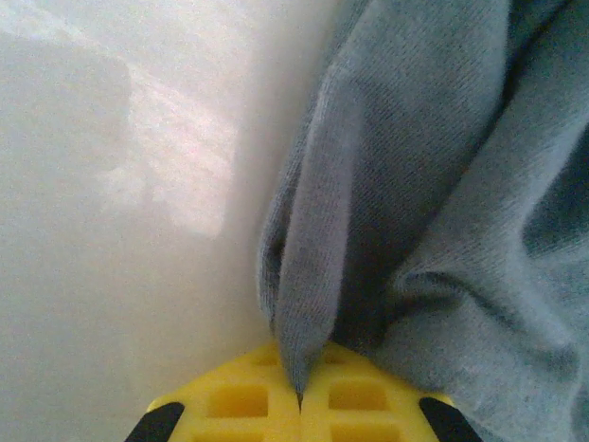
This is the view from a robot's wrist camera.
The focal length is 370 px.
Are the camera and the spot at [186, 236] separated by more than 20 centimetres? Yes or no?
No.
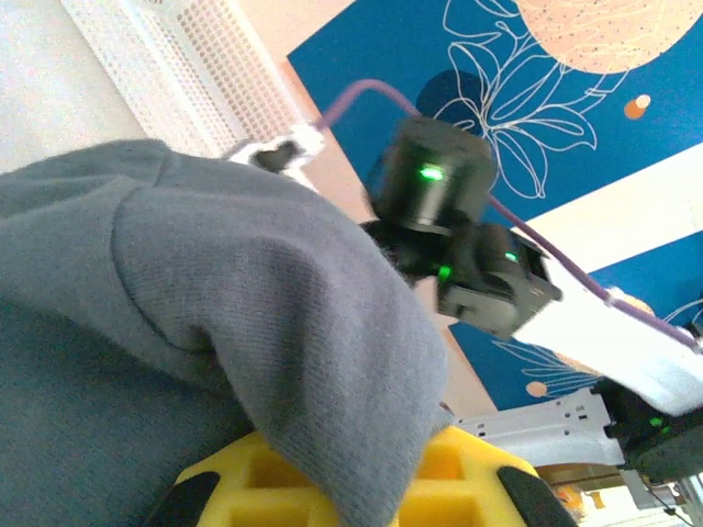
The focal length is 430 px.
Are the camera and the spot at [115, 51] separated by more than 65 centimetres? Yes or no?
No.
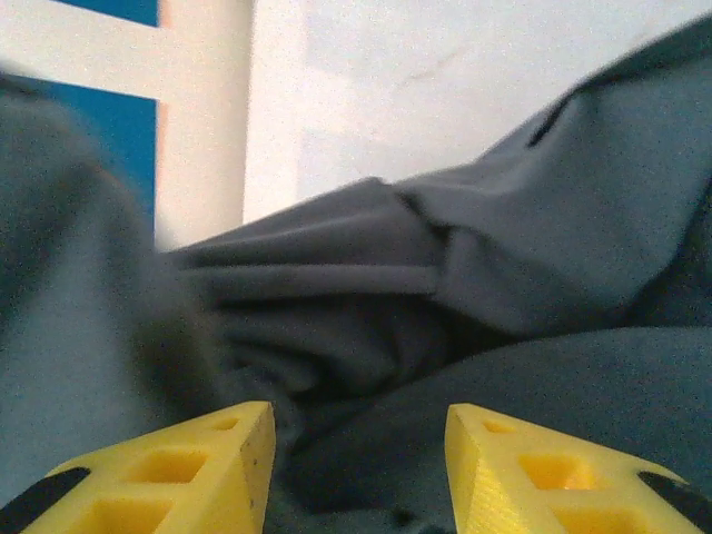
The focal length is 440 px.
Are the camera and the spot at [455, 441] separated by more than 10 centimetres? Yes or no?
No.
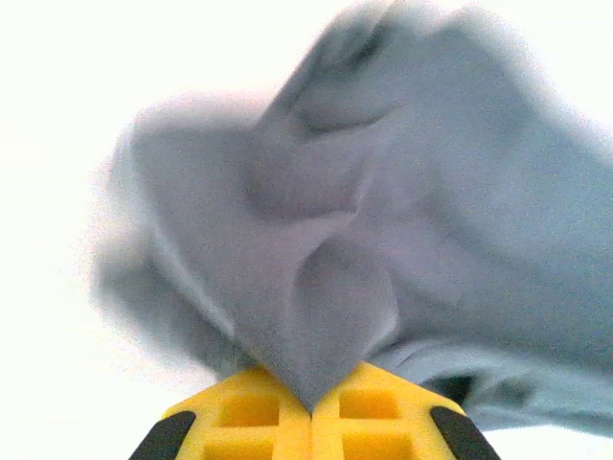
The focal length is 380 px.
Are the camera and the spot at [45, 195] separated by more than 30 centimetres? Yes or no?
No.
